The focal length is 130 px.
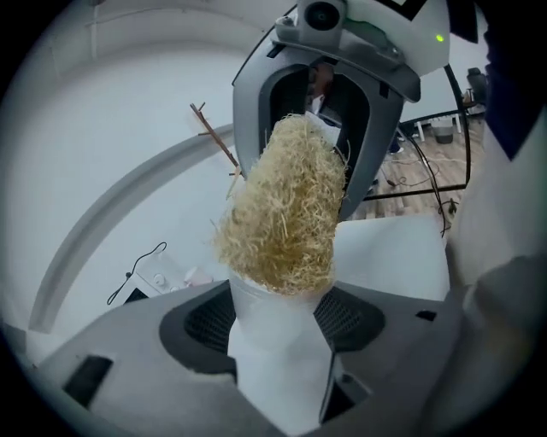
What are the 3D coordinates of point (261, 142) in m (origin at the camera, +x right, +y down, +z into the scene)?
(-0.007, -0.043, 0.069)

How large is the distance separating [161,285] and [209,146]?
3.482 ft

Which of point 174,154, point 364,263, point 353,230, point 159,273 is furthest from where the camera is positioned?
point 174,154

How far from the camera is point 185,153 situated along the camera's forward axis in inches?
32.60

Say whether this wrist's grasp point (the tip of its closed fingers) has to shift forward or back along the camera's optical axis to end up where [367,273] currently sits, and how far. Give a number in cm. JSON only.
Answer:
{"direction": "forward", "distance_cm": 7.5}

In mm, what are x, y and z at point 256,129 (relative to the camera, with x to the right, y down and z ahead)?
(-10, -51, 66)

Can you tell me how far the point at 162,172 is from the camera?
720 mm

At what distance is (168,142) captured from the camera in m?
0.644

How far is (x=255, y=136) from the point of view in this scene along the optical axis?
0.224 feet

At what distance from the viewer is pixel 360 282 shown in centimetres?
18.2

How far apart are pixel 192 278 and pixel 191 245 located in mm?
481

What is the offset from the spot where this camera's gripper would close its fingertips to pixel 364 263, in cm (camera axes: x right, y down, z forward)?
(16.0, 3.3, 9.2)

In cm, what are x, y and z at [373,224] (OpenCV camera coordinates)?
(22.3, 1.8, 24.8)

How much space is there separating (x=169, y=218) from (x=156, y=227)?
0.350 ft

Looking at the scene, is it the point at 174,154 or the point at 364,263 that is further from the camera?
the point at 174,154

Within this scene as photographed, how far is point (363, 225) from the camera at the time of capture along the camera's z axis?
0.264m

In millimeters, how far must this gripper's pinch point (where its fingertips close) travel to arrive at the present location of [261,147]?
104

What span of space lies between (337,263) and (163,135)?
3.748 feet

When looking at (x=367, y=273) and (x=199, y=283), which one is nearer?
(x=367, y=273)

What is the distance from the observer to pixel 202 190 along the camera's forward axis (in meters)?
0.903

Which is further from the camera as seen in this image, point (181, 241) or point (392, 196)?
point (181, 241)

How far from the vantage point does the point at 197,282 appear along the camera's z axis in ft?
1.380

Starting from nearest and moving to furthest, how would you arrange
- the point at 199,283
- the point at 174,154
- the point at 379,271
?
the point at 379,271, the point at 199,283, the point at 174,154

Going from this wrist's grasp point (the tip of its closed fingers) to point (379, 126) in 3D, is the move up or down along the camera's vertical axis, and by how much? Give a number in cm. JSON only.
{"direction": "up", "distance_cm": 10.5}

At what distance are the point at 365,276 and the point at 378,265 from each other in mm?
29

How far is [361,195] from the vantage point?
0.228 ft

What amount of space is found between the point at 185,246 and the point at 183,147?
0.719m
